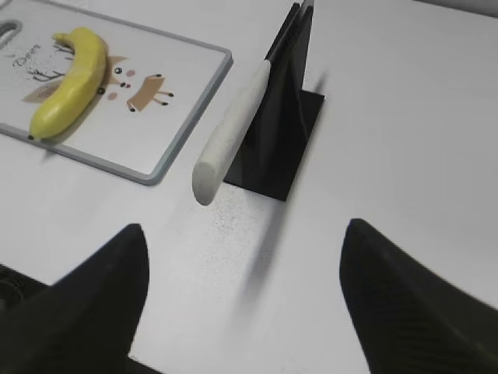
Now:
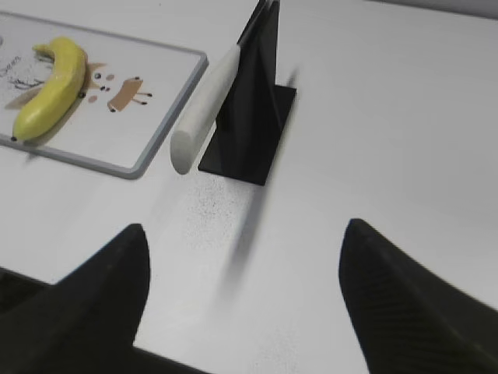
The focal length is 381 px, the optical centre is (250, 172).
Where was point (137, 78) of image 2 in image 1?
[158, 75]
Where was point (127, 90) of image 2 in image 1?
[147, 88]
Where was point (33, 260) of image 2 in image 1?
[48, 267]
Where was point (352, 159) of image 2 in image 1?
[379, 178]
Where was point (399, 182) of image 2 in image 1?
[428, 207]
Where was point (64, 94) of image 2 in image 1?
[84, 91]
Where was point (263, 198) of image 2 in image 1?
[284, 215]
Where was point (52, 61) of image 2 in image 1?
[72, 53]
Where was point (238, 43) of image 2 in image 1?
[268, 57]
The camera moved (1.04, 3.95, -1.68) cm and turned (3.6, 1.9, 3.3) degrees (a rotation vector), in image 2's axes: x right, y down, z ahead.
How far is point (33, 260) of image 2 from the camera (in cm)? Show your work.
Same point in image 1: (48, 267)
Lens distortion: small
Corrected for the turn = (48, 267) rotated by (-3.6, -1.9, -3.3) degrees = (34, 307)
Shift in y = 307 - 260 = 47 px
Pixels from centre = 307 - 172 = 135 px
Depth = (focal length * move down - pixels from centre * move ahead) / shift = (381 * 3.95 - 135 * (-1.68)) / 47 = (1504.95 - (-226.8)) / 47 = 1731.75 / 47 = 36.8 cm
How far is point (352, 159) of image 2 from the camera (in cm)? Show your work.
Same point in image 1: (379, 178)
Lens distortion: small
Corrected for the turn = (379, 178) rotated by (-3.6, -1.9, -3.3) degrees = (366, 195)
Shift in y = 195 - 159 = 36 px
Pixels from centre = 195 - 172 = 23 px
Depth = (focal length * move down - pixels from centre * move ahead) / shift = (381 * 3.95 - 23 * (-1.68)) / 36 = (1504.95 - (-38.64)) / 36 = 1543.59 / 36 = 42.9 cm
